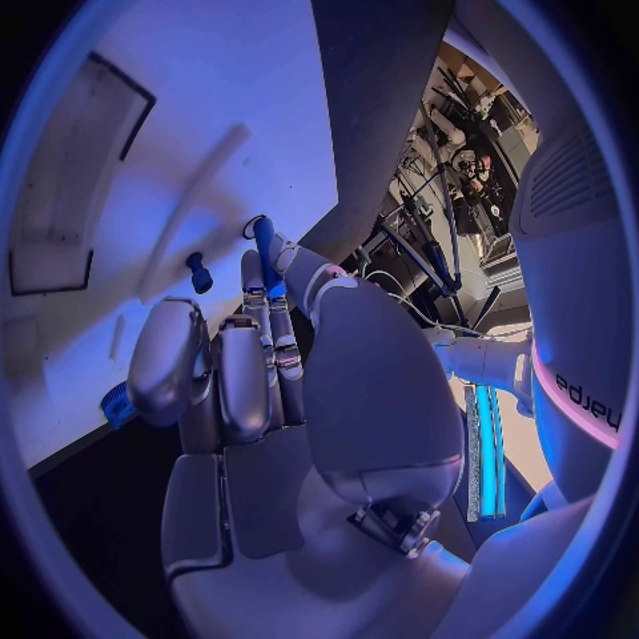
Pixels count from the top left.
What's the depth of pixel (214,230) in this frame (mm)? About 103mm.
camera distance: pixel (160,294) less than pixel (216,169)? Write 1 for yes and 0 for no. 0
Estimate how far from the lens pixel (377,164) is. [mm] I'd estimate 201mm.
What's the 3D distance pixel (214,230) to pixel (238,208) (mm)? Estimated: 20mm.
Given pixel (238,208) and pixel (212,145), return the one farther from the camera. pixel (238,208)
distance camera pixel (199,207)
[mm] Somewhere near 79mm.
